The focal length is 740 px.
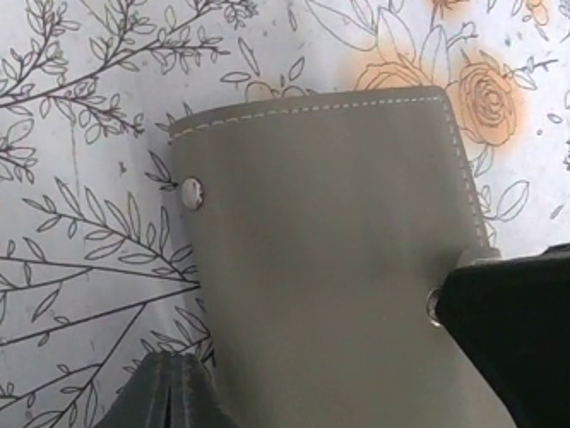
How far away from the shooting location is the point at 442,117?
18.6 cm

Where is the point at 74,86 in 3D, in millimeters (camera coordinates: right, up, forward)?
(-44, 26, 150)

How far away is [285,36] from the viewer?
0.189 metres

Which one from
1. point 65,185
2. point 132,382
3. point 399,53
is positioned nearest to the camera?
point 132,382

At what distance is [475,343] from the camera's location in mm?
147

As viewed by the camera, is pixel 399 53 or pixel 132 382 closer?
pixel 132 382

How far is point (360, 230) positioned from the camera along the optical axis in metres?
0.164

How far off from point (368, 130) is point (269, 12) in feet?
0.138

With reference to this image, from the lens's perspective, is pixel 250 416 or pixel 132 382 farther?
pixel 250 416

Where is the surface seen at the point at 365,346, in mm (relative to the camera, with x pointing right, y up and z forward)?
(17, -29, 160)

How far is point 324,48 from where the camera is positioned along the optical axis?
19.7cm

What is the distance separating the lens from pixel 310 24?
0.643 feet

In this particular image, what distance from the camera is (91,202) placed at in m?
0.147

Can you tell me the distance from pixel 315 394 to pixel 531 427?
4.1 centimetres

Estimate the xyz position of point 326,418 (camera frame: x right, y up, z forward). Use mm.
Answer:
(8, -42, 152)

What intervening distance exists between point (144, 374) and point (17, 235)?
0.121ft

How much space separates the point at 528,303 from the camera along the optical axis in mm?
135

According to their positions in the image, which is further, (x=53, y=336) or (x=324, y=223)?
(x=324, y=223)

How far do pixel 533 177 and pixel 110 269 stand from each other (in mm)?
151

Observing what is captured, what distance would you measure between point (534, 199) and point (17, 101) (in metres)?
0.166

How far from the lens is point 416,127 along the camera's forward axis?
0.589 feet

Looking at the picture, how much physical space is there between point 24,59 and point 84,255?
1.61 inches

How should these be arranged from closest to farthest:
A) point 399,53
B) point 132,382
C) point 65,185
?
point 132,382, point 65,185, point 399,53
